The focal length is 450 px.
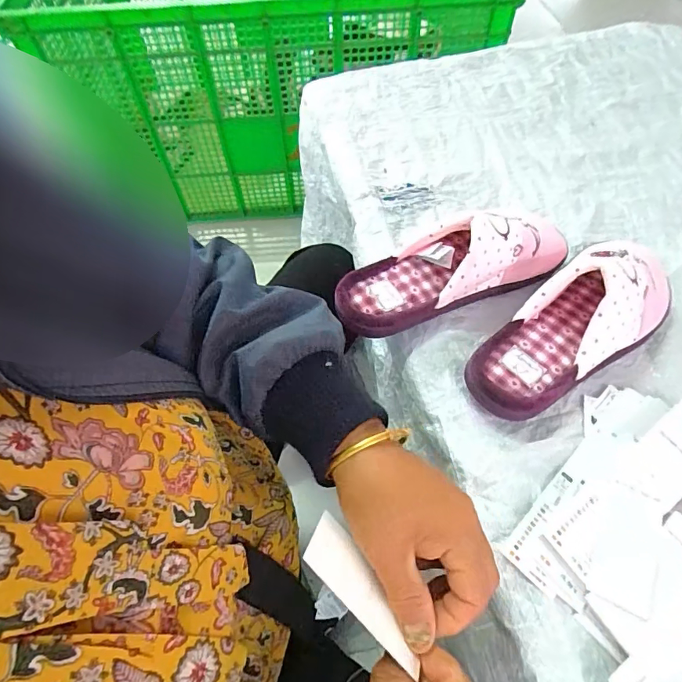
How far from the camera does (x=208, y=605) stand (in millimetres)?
238

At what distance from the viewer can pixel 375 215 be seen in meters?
0.530

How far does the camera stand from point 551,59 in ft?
2.315

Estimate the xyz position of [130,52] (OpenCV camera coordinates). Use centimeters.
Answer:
(-40.1, -55.0, 86.2)

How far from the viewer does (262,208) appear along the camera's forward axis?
48.82 inches

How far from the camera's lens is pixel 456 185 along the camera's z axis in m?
0.558

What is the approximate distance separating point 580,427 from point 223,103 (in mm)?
978

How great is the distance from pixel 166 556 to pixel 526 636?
0.251 meters

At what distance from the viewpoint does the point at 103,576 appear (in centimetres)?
18.6

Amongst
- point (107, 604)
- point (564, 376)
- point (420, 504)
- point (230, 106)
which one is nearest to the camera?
point (107, 604)

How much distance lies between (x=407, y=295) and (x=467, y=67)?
0.480 m

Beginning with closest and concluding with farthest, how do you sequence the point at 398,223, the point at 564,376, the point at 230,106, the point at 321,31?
the point at 564,376
the point at 398,223
the point at 321,31
the point at 230,106

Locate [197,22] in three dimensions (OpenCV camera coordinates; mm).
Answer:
(-265, -588, 835)

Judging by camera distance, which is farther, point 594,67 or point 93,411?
point 594,67

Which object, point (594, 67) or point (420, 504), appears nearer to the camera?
point (420, 504)

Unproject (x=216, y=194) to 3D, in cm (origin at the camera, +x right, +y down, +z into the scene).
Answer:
(-32.2, -38.1, 117.3)

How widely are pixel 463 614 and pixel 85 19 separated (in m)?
1.039

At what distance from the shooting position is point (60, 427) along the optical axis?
0.616 ft

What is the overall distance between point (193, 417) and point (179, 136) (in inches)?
38.43

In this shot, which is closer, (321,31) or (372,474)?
(372,474)

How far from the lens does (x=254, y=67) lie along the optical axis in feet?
3.031

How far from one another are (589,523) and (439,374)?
6.40 inches

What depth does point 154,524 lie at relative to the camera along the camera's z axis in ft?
0.708
